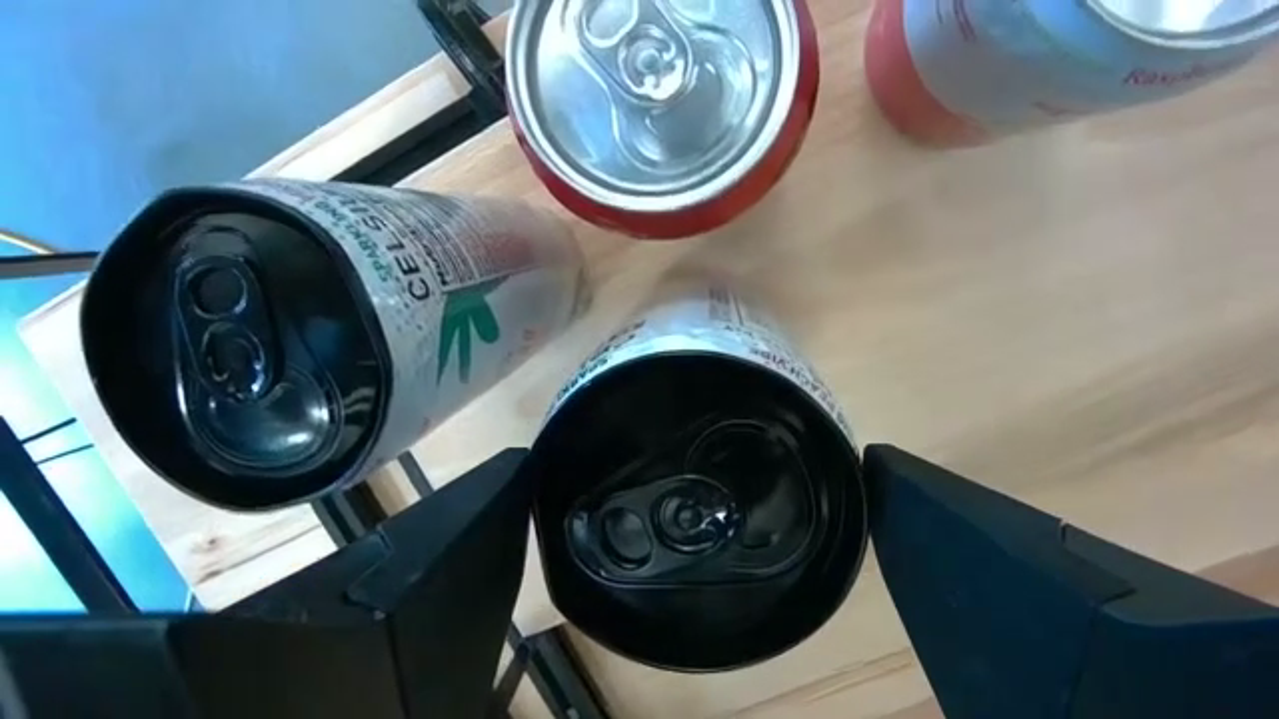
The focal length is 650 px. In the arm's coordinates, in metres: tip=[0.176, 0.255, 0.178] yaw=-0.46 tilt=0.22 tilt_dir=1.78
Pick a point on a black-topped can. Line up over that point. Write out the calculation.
Black-topped can: at (700, 508)
Going straight down, the gripper lands at: (703, 478)
Error right in the image ≈ 0.000 m
Error up in the image ≈ -0.002 m
Image right, in the arm's axes = (cos(yaw), sin(yaw)) = (cos(-0.46), sin(-0.46)) = (0.896, -0.444)
Image up, in the arm's axes = (-sin(yaw), cos(yaw)) = (0.444, 0.896)
Move = error right * image right + error up * image up = 0.000 * (0.896, -0.444) + (-0.002) * (0.444, 0.896) = (-0.001, -0.002) m
New position = tip + move = (0.176, 0.255) + (-0.001, -0.002) = (0.175, 0.253) m
Length of the move = sqrt((-0.001)^2 + (-0.002)^2) = 0.002 m
Lined up already (within 0.02 m)? 0.002 < 0.02, so yes
